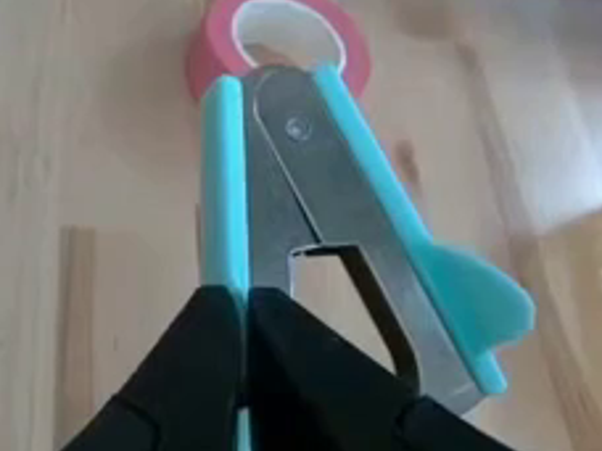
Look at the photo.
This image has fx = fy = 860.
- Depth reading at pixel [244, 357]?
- 0.090m.
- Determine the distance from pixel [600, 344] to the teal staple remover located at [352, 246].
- 0.220m.
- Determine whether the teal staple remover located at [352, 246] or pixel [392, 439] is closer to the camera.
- Pixel [392, 439].
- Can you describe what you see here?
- Black gripper fingers are at a hand tool with grey metal and teal sides, above a wooden surface with a pink roll of tape on it.
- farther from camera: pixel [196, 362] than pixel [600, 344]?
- No.
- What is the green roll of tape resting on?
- The roll of tape is pink, not green, and it rests on a wooden surface.
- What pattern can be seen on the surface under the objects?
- Wood grain
